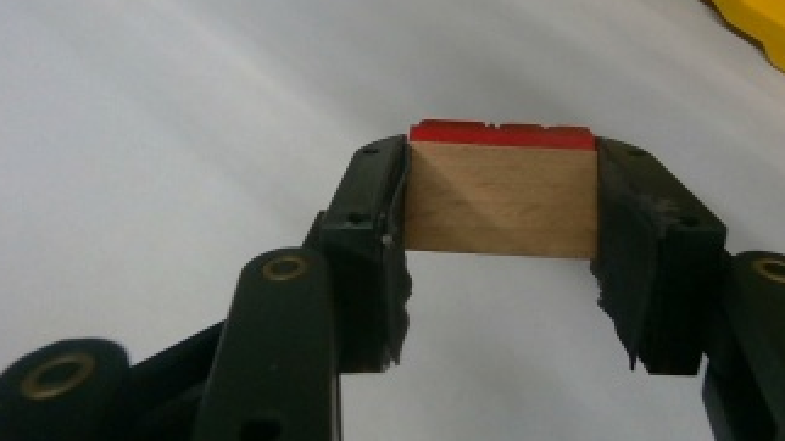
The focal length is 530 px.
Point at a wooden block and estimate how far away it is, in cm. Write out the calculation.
Pixel: (500, 198)
Endpoints: (500, 127), (500, 252)
Size in the image = 252 - 127 = 125 px
True size ≈ 2.1 cm
Distance = focal length · true size / size in the image = 530 · 2.1 / 125 = 8.9 cm
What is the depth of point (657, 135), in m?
0.212
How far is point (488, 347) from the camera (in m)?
0.194
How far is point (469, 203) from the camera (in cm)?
8.7
